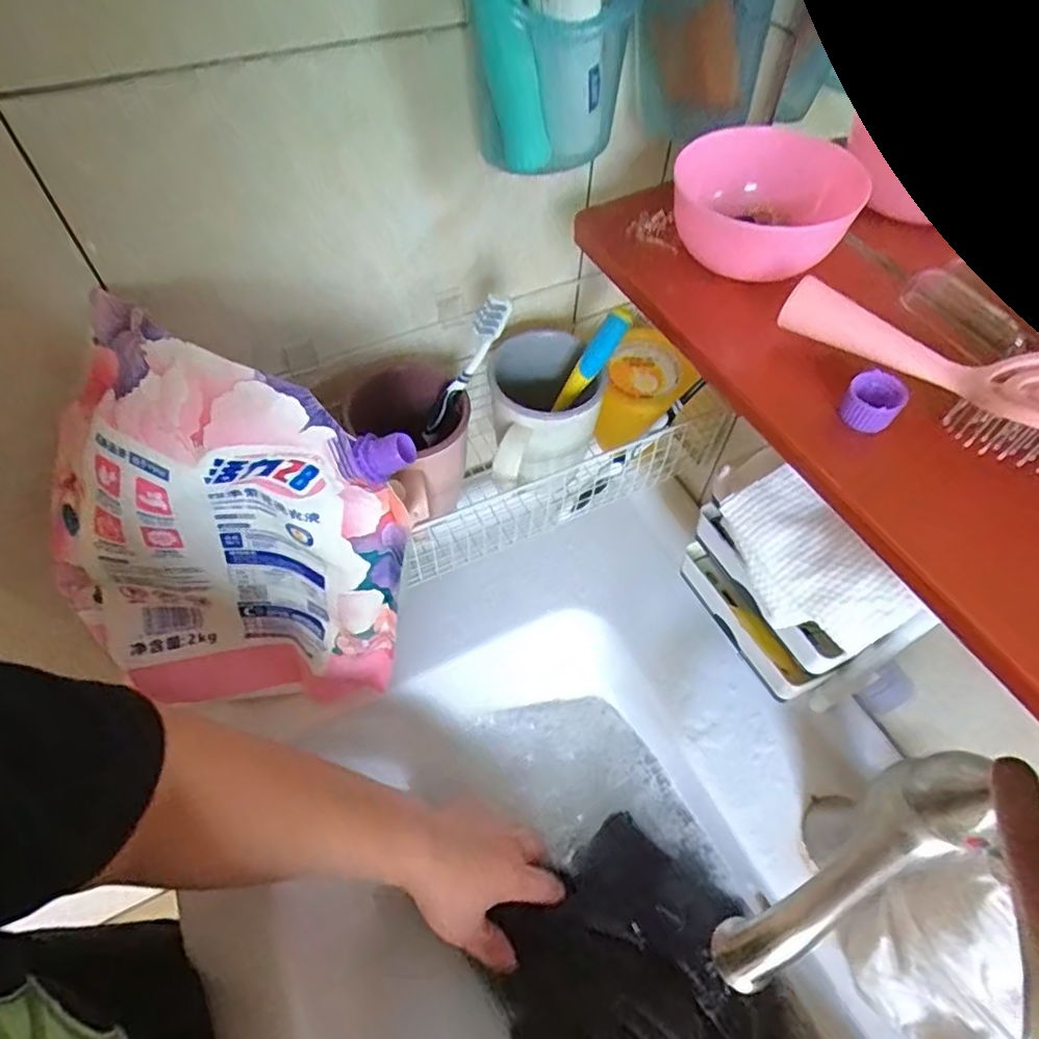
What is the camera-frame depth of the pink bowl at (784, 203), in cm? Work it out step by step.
Opposite edges: (673, 201), (869, 201)
Actual size across the view ≈ 9.3 cm
Size in the image = 869 - 673 = 196 px
Focal length ≈ 620 px
Distance = focal length · actual size / size in the image = 620 · 9.3 / 196 = 29.4 cm
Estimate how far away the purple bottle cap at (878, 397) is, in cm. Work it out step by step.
Opposite edges: (888, 372), (858, 432)
Actual size across the view ≈ 2.7 cm
Size in the image = √((888 - 858)² + (432 - 372)²) = 67 px
Distance = focal length · actual size / size in the image = 620 · 2.7 / 67 = 25.0 cm
